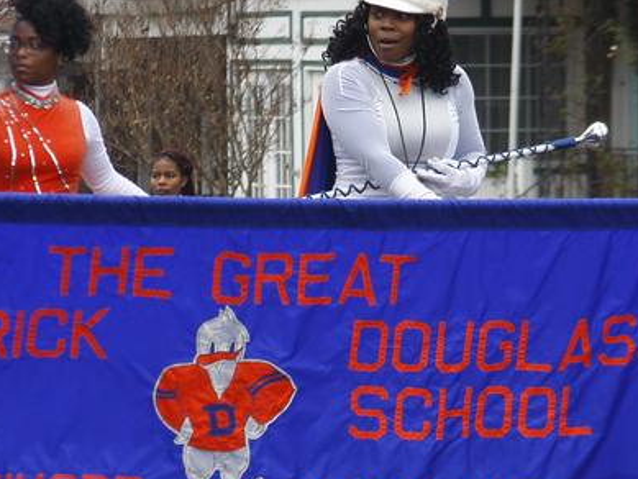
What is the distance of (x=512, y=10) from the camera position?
103 feet

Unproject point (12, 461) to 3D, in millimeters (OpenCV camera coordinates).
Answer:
(-914, 662, 8521)

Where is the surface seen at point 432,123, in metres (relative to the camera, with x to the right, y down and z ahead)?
(0.37, -0.38, 9.51)

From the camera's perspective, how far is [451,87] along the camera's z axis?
963 centimetres

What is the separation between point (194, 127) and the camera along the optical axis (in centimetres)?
3089

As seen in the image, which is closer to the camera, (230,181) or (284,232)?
(284,232)

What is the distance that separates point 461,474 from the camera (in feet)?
28.9

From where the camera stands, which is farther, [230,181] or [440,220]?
[230,181]

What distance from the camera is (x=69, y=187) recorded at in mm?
9971

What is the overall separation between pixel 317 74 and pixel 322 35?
472 millimetres

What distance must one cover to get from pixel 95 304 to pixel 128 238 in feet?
0.73

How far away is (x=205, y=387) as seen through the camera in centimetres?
865

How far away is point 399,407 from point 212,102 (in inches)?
879

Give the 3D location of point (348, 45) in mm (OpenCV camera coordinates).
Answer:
(97, -643, 9529)

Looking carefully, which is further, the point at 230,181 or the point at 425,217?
the point at 230,181

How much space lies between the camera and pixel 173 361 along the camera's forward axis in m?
8.64

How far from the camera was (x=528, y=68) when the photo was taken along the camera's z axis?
1200 inches

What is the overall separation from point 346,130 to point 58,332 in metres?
1.35

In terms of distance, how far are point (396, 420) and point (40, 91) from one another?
79.5 inches

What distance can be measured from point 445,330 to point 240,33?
23.8 metres

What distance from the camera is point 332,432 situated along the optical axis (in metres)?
8.75
